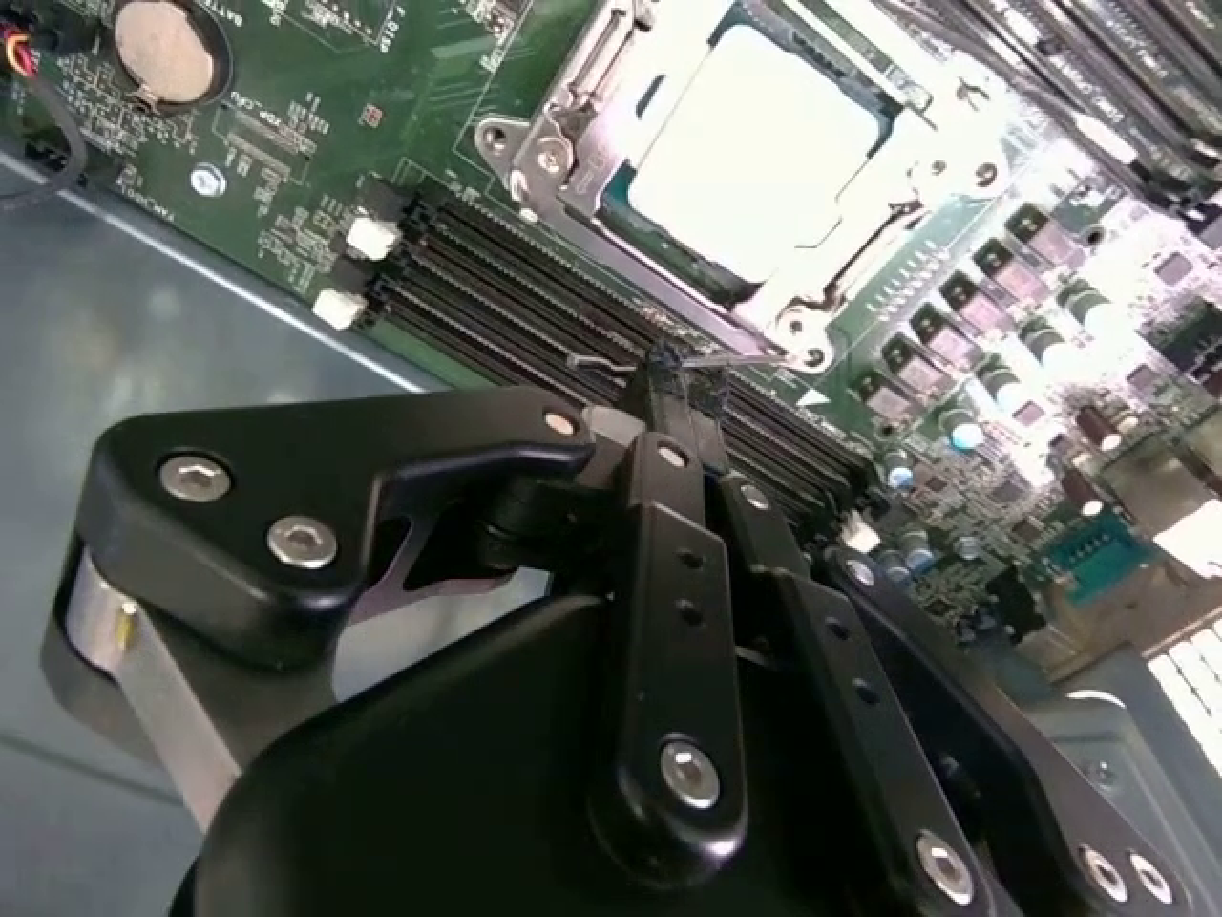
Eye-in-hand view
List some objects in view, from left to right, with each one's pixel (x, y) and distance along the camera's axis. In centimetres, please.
- green motherboard: [323, 98]; 16.6 cm
- cylindrical capacitor: [892, 564]; 22.6 cm
- cylindrical capacitor: [898, 467]; 20.5 cm
- cylindrical capacitor: [915, 545]; 22.2 cm
- cylindrical capacitor: [961, 428]; 19.6 cm
- cylindrical capacitor: [969, 547]; 22.7 cm
- cylindrical capacitor: [1005, 388]; 18.9 cm
- cylindrical capacitor: [1047, 344]; 18.2 cm
- cylindrical capacitor: [1077, 488]; 20.8 cm
- cylindrical capacitor: [1089, 306]; 17.6 cm
- cylindrical capacitor: [1091, 421]; 19.7 cm

